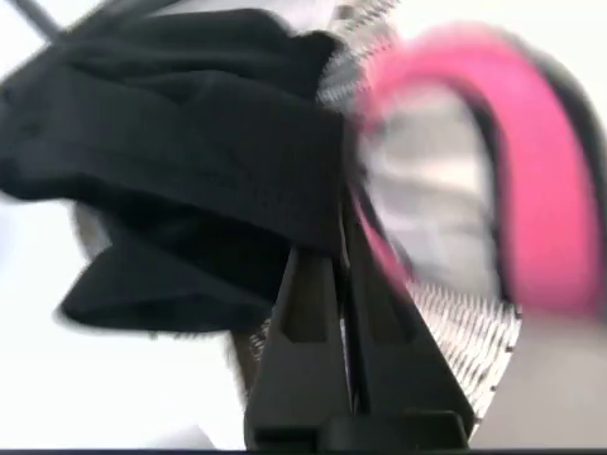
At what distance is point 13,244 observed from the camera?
0.493 meters

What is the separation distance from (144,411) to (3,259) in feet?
1.163

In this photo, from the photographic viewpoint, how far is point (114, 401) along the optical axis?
2.115 ft

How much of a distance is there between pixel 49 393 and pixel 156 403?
17.9 cm

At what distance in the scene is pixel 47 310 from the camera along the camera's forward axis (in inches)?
21.25

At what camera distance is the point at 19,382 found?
54.0cm

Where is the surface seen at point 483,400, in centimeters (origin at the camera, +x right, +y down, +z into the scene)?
(18.3, 17.6, 41.7)

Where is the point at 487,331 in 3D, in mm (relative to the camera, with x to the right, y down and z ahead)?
(194, 110, 434)

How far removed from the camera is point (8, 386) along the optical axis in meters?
0.532

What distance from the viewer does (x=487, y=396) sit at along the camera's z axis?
1.367 ft

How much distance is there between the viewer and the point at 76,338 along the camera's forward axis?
0.576m

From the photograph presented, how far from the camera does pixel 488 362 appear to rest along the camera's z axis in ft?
1.400

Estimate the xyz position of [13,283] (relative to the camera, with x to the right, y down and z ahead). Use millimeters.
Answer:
(-368, 71, 504)

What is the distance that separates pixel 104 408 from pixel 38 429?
91 millimetres

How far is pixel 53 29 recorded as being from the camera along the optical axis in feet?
1.508
